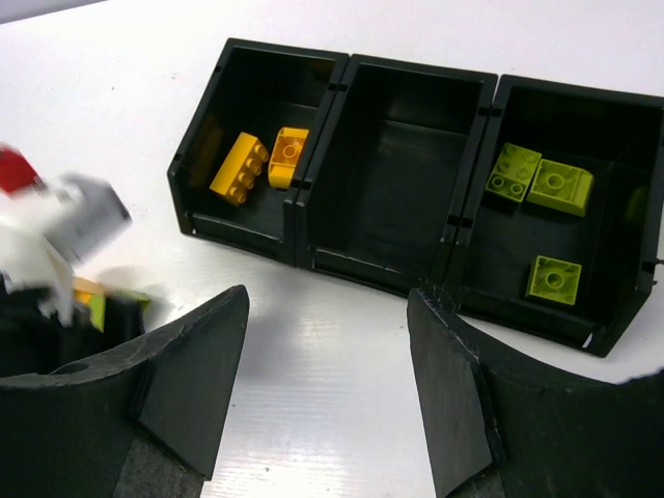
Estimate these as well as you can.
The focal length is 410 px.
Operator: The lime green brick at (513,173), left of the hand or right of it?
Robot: right
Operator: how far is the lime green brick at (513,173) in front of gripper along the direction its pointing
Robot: about 184 millimeters
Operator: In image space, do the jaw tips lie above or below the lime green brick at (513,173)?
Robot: below
